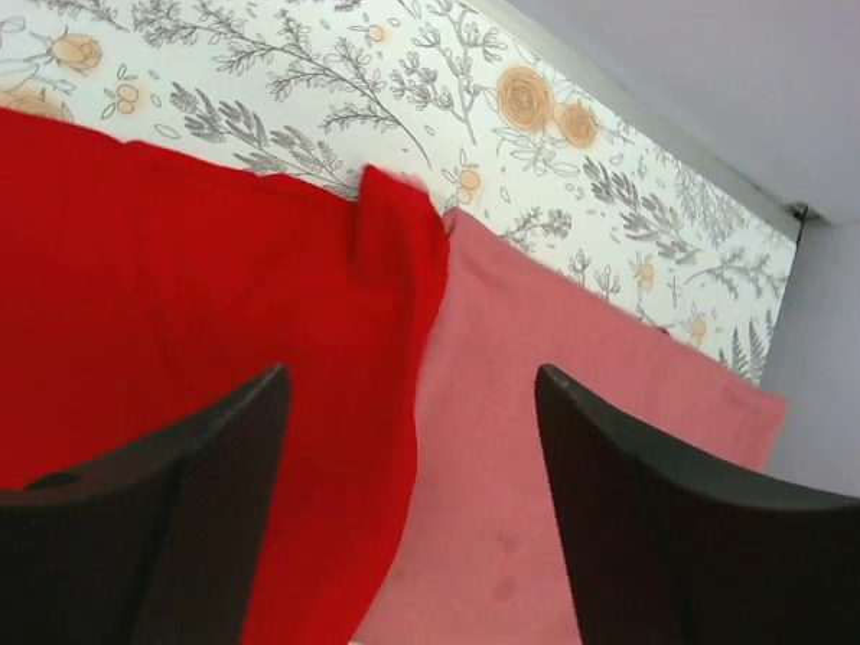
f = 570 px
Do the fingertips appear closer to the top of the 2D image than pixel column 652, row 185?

no

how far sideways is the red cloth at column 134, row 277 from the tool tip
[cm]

left 12.3 centimetres

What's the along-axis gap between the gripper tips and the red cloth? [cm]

8.8 centimetres

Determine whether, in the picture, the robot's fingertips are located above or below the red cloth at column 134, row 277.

below

